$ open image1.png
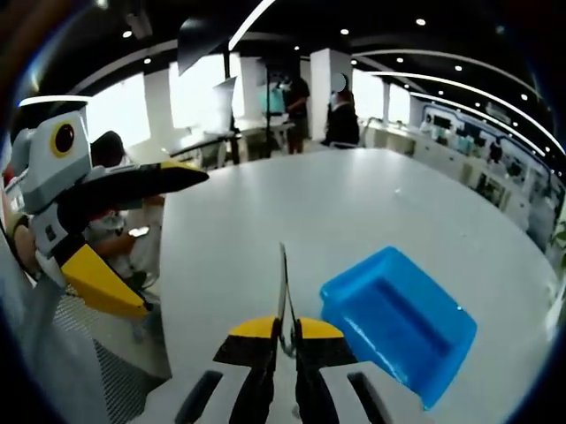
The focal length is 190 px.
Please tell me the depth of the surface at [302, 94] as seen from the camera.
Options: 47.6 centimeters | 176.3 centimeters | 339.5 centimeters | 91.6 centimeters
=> 176.3 centimeters
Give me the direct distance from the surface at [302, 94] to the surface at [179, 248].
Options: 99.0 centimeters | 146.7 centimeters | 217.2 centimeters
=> 217.2 centimeters
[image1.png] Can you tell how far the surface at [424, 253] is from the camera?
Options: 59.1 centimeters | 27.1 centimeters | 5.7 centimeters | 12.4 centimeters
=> 27.1 centimeters
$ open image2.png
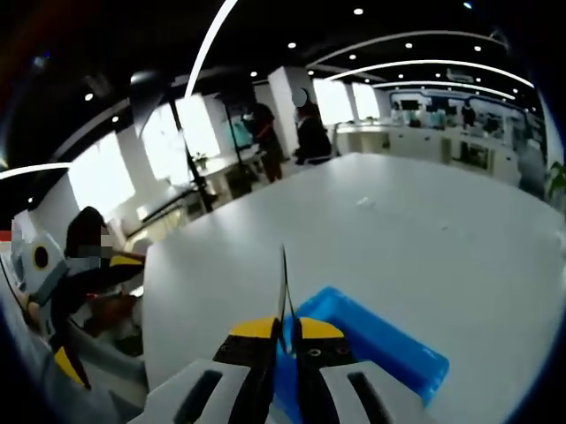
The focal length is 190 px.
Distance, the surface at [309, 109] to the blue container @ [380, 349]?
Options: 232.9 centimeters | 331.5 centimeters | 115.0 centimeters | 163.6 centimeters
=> 232.9 centimeters
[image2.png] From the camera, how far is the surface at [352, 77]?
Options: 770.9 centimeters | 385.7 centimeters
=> 385.7 centimeters
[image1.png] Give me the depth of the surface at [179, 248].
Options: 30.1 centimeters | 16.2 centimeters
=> 30.1 centimeters
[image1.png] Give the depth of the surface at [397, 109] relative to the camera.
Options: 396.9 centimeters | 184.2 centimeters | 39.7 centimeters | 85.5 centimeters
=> 396.9 centimeters
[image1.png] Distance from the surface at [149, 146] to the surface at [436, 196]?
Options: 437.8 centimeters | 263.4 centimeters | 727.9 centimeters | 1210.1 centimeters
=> 437.8 centimeters
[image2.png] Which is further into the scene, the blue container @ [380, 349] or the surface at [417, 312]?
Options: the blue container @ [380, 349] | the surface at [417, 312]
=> the surface at [417, 312]
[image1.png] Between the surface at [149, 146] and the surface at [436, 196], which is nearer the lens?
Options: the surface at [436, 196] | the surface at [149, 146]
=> the surface at [436, 196]
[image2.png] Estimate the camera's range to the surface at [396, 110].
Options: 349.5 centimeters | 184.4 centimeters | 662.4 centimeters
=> 349.5 centimeters
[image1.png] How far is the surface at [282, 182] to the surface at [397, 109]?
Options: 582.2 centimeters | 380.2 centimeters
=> 582.2 centimeters
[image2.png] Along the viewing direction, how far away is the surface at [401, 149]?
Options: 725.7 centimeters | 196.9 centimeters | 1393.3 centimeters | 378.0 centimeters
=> 196.9 centimeters
